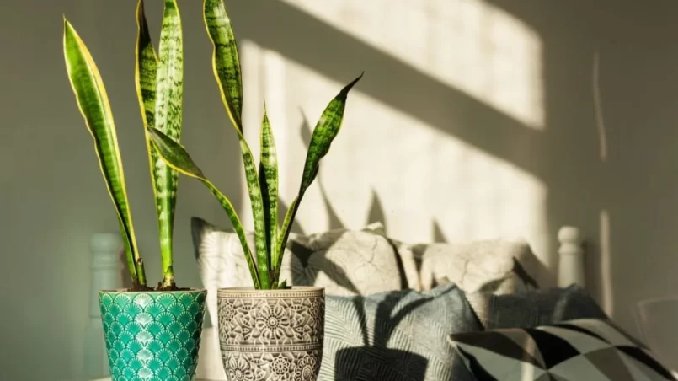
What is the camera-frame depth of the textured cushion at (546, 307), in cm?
271.0
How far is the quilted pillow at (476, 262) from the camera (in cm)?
296.7
